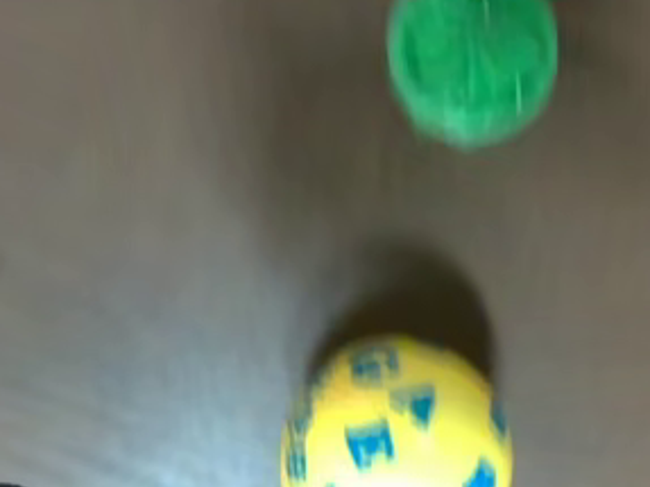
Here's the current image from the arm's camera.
Question: Could you tell me how far apart the point at (494, 297) and the point at (157, 202) really are? Report lengths in m. Format: JSON
Answer: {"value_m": 0.116}

Question: Along the viewing direction, how far away is the point at (157, 202)? Report lengths in m. Format: JSON
Answer: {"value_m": 0.245}

Question: what depth is the point at (35, 447) at
Report lengths in m. Format: JSON
Answer: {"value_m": 0.244}

Question: Tell me the distance from the viewpoint to the point at (125, 311). Report lengths in m. Format: JSON
Answer: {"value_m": 0.244}

Question: Is the point at (130, 266) less than 0.1 m from the camera? Format: JSON
Answer: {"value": false}

Question: please estimate depth for the point at (46, 248)
Report lengths in m. Format: JSON
Answer: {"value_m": 0.245}

Question: How much is the distance from the point at (125, 311) to the point at (130, 266)? Report lengths in m. Format: JSON
Answer: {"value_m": 0.015}

Question: Does the point at (494, 297) lie beyond 0.41 m of the camera? Format: JSON
Answer: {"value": false}

